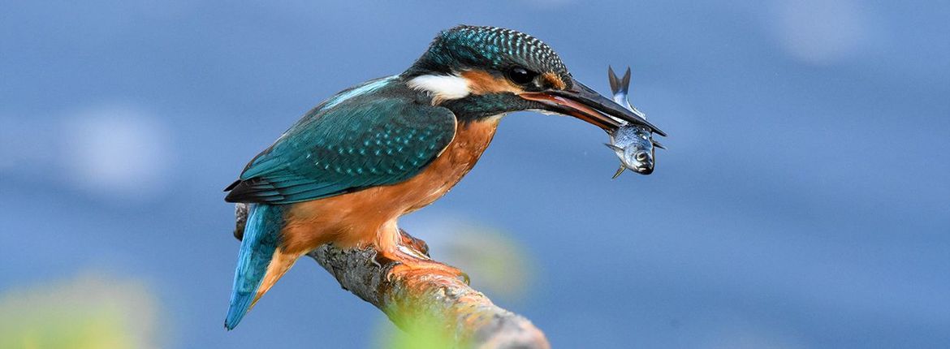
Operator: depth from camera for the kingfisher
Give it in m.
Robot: 0.505 m
